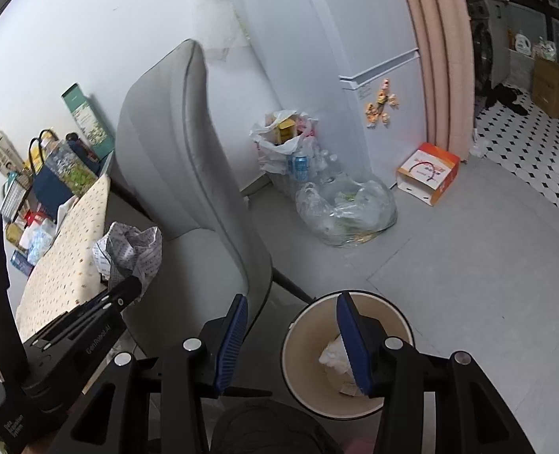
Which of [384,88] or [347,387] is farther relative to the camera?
[384,88]

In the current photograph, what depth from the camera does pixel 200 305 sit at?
53.0 centimetres

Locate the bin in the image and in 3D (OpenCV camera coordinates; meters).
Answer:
(302, 336), at (0.045, 0.226, 0.466)

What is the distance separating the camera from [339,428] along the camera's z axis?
22.37 inches

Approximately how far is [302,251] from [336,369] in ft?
1.850

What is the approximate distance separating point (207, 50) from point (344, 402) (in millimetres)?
1293

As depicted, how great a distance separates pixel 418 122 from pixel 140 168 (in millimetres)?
1109

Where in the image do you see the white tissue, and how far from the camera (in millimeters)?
[334,356], 560 millimeters

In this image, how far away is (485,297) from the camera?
60.8cm

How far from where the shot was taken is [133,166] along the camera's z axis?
57.9cm

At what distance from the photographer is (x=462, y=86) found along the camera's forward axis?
2.074ft

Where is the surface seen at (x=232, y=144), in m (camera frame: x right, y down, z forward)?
(-0.239, -0.420, 1.174)

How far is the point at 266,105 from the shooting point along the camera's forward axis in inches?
44.00

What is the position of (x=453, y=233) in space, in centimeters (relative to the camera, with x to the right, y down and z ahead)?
(70.0, 2.2, 79.8)

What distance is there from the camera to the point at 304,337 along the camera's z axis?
47.3 centimetres

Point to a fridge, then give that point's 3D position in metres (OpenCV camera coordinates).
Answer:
(353, 43), at (0.214, -0.556, 0.553)

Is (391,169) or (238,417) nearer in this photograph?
(238,417)

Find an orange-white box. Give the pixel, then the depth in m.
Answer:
[429, 171], 0.893 m

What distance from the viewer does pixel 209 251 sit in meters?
0.626

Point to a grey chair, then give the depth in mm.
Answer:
[179,154], 322 mm

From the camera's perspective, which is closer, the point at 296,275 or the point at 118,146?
the point at 118,146

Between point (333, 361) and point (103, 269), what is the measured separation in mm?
577
